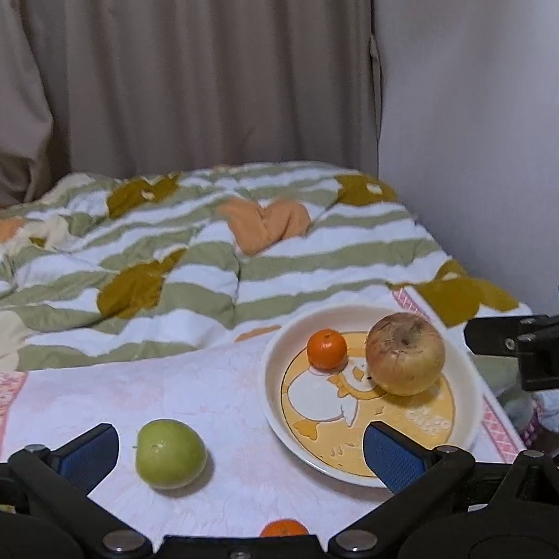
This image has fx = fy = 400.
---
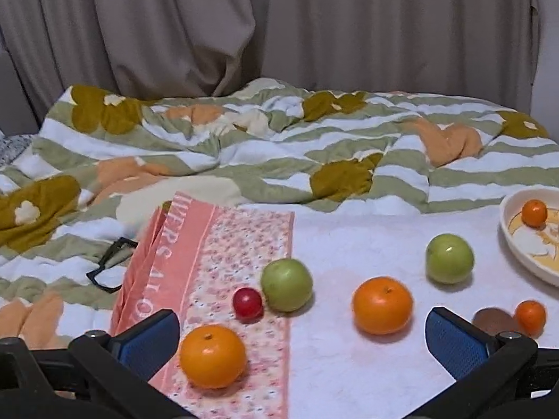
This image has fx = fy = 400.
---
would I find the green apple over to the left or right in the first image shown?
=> left
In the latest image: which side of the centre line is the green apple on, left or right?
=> right
